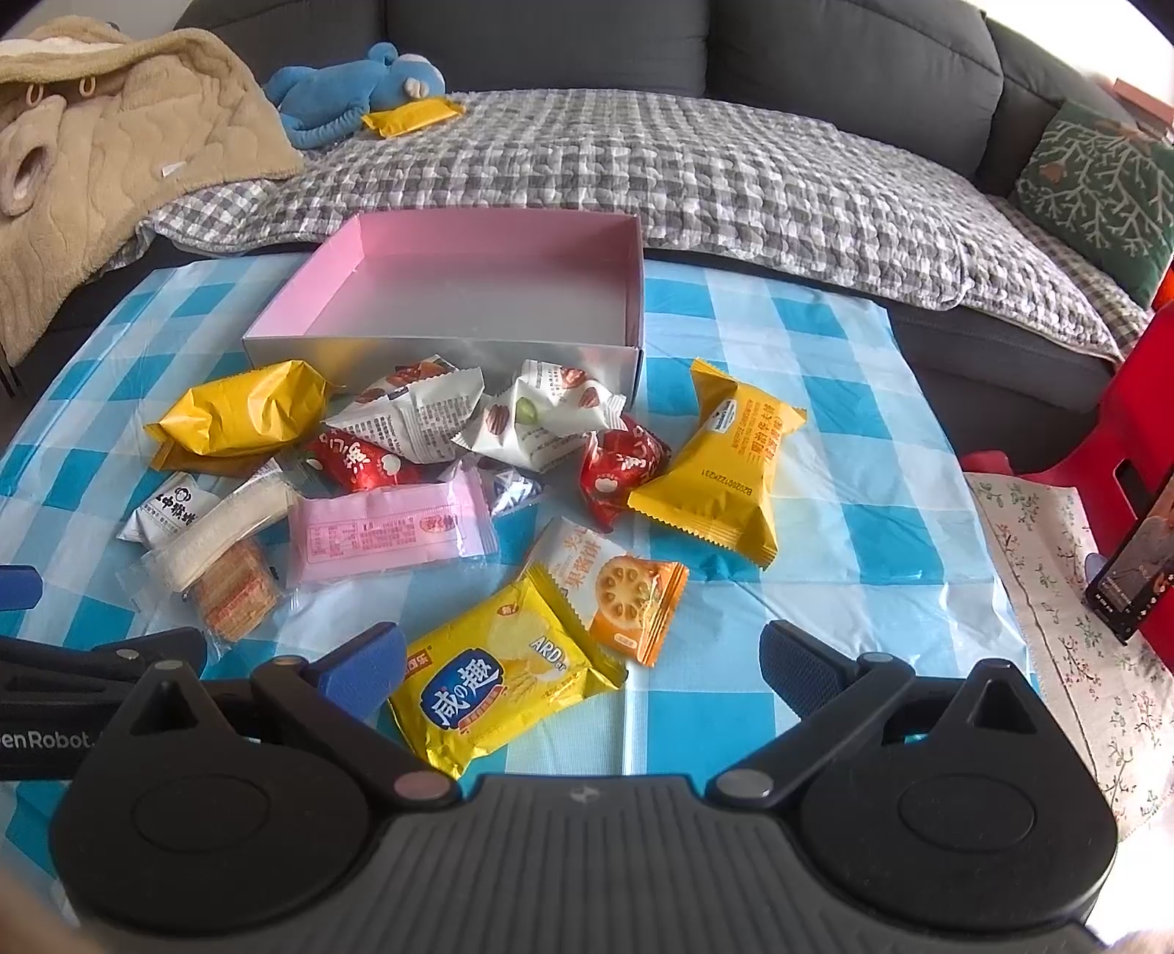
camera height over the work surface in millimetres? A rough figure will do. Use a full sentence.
The lens's height over the work surface is 218 mm.
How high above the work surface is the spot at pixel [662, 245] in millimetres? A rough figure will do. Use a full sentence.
Relative to the work surface, the height of the spot at pixel [662, 245] is 15 mm.
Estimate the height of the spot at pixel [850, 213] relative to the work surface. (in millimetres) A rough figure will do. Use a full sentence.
Relative to the work surface, the height of the spot at pixel [850, 213] is 60 mm.
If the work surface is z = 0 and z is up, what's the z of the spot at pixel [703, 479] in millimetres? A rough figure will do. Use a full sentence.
Relative to the work surface, the height of the spot at pixel [703, 479] is 33 mm.
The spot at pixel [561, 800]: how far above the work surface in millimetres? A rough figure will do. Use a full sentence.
Relative to the work surface, the height of the spot at pixel [561, 800] is 155 mm.
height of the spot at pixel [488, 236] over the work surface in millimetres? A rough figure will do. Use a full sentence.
The spot at pixel [488, 236] is 21 mm above the work surface.
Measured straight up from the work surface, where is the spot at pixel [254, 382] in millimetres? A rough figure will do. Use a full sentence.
Relative to the work surface, the height of the spot at pixel [254, 382] is 51 mm.
